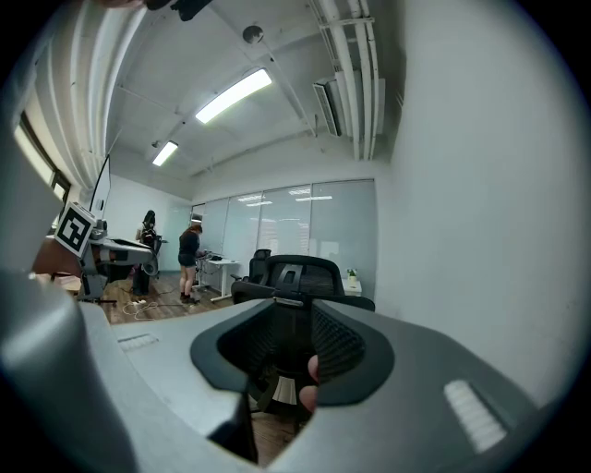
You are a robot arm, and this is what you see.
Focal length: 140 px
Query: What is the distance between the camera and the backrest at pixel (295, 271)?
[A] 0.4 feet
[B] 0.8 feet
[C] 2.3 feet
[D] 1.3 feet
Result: [D]
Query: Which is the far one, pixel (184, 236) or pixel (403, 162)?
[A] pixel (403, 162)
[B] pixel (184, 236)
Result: [B]
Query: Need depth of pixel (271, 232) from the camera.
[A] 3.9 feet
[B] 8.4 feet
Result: [B]
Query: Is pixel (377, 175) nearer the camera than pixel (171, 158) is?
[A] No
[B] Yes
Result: [B]
